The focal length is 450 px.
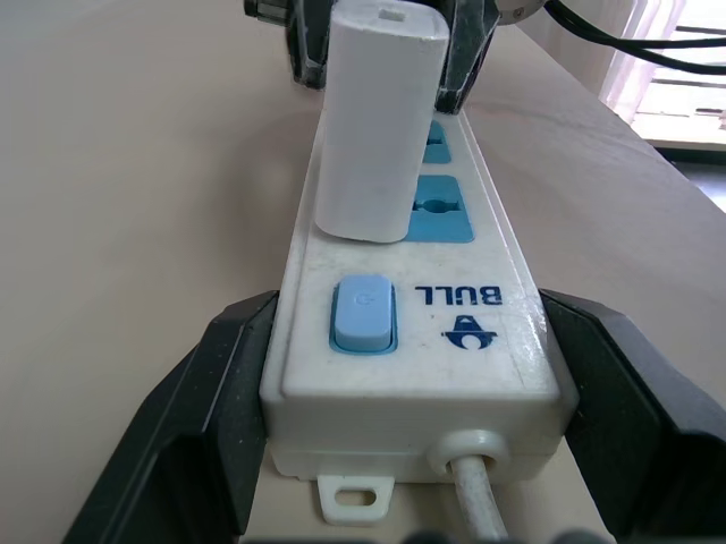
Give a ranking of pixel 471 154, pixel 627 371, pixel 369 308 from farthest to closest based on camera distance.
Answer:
pixel 471 154 → pixel 369 308 → pixel 627 371

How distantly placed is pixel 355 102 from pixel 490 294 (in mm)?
49

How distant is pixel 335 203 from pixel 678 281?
0.445 ft

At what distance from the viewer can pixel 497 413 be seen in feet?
0.263

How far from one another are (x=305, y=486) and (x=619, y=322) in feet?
0.239

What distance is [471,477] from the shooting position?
8.2 cm

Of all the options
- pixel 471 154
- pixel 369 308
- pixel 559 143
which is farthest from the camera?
pixel 559 143

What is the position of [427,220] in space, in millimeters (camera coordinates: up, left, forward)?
(14, -17, 118)

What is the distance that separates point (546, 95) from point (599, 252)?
0.171 meters

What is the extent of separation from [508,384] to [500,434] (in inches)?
0.46

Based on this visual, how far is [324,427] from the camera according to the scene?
8.4 centimetres

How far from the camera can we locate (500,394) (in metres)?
0.078

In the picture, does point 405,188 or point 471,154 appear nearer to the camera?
point 405,188

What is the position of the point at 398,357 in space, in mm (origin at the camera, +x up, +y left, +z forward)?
(-16, -7, 85)

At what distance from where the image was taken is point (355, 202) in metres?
0.103

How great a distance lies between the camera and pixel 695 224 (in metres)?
0.191

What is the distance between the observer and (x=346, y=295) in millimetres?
92

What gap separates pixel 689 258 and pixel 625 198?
4.4 cm

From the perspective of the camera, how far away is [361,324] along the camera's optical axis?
0.087m

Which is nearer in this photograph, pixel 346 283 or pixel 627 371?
pixel 627 371

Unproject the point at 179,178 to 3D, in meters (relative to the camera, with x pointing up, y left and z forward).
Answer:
(0.041, 0.079, 0.191)

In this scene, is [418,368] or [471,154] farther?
[471,154]

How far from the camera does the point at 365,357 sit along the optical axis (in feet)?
0.279
